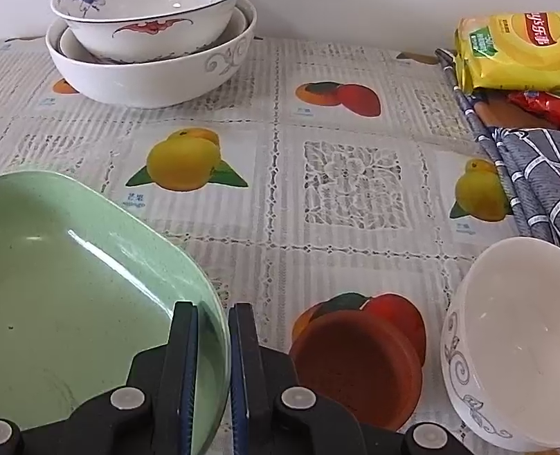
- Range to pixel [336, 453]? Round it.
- 0.06 meters
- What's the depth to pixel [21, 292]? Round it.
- 0.14 meters
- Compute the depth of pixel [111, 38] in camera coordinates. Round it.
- 0.29 meters
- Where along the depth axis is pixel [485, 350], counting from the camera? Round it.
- 0.24 meters
